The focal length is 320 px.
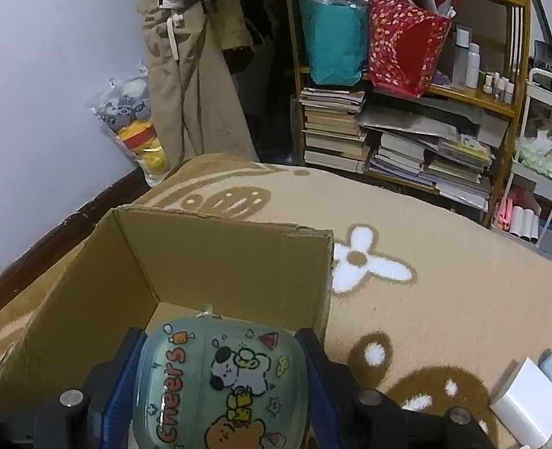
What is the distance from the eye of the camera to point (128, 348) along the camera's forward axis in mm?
90

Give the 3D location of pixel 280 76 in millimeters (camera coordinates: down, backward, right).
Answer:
(-501, -1019, 33)

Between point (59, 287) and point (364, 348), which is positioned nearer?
point (59, 287)

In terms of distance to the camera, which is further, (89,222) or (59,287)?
(89,222)

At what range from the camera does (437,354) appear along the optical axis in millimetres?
222

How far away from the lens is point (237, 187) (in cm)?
43.7

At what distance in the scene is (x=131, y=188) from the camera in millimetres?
1190

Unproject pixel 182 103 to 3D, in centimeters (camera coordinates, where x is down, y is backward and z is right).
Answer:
(-38.6, -94.0, -28.0)

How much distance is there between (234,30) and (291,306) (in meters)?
0.919

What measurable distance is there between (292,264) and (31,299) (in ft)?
1.043

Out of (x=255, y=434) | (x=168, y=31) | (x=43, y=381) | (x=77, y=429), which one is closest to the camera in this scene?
(x=77, y=429)

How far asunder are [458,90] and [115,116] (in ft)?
3.433

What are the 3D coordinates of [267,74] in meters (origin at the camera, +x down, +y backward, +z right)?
(-0.525, -1.045, -0.013)

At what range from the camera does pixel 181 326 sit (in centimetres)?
9.7

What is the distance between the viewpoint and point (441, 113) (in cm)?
87.1

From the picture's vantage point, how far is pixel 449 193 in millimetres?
923

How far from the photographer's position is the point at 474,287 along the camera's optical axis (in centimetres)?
27.3

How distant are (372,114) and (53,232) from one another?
114.4 cm

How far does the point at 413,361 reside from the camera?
0.220 metres

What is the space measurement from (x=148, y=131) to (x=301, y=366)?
3.431ft

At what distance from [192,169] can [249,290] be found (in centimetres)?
32.5

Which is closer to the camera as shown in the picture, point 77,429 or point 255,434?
point 77,429

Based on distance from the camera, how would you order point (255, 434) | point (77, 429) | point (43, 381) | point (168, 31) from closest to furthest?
point (77, 429)
point (255, 434)
point (43, 381)
point (168, 31)
